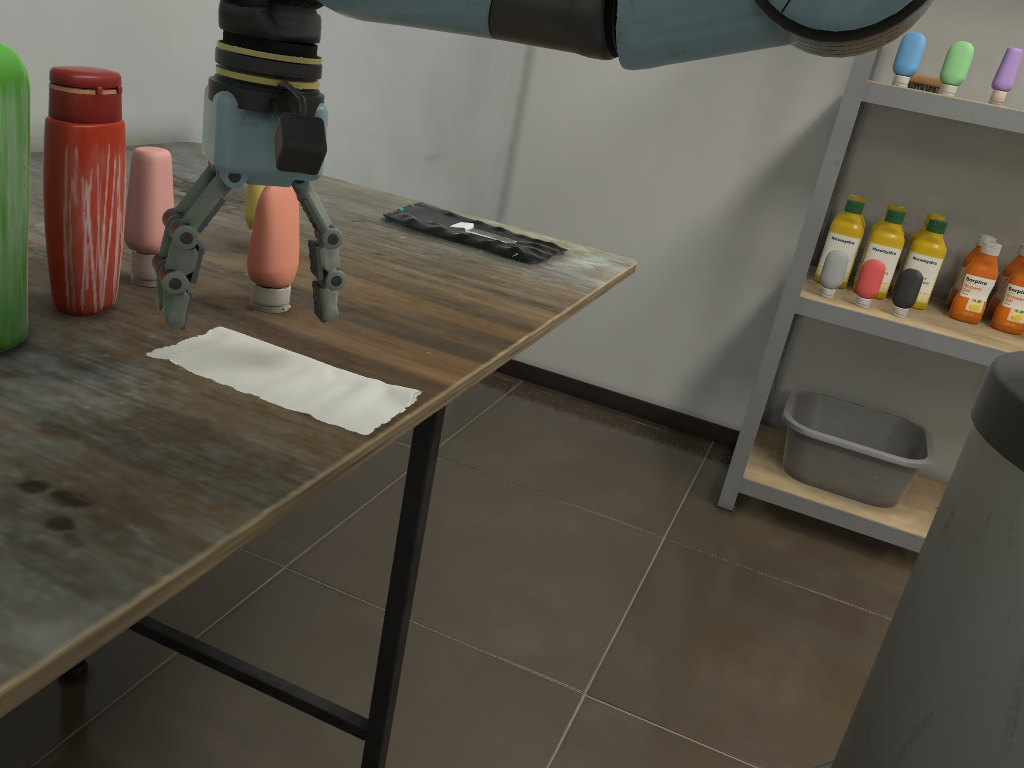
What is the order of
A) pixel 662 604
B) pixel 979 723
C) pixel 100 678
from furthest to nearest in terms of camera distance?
pixel 662 604 → pixel 100 678 → pixel 979 723

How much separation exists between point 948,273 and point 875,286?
0.400 metres

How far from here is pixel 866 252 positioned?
2103 mm

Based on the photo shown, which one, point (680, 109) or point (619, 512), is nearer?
point (619, 512)

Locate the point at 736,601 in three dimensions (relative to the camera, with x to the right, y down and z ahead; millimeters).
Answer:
(464, 450, 1862)

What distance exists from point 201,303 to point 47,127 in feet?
0.581

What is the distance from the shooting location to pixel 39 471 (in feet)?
1.521

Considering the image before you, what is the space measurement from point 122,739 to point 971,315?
1894 mm

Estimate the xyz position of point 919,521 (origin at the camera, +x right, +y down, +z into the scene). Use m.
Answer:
(0.968, 0.326, 2.138)

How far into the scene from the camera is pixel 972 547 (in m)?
0.252

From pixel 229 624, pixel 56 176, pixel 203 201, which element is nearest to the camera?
pixel 203 201

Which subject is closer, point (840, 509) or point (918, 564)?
point (918, 564)

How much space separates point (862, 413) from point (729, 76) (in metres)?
0.943

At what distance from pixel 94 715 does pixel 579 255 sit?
94.6 cm

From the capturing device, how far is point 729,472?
219.3 cm

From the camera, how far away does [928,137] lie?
2.192 metres

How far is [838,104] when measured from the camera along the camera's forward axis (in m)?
2.245

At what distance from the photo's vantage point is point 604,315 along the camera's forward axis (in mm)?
2634

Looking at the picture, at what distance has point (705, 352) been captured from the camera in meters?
2.553

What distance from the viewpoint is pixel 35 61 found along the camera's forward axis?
1.079 metres

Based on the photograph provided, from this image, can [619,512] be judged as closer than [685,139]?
Yes

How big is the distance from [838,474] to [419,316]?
1.642m

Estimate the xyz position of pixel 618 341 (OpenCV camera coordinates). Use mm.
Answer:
(312, -125, 2641)
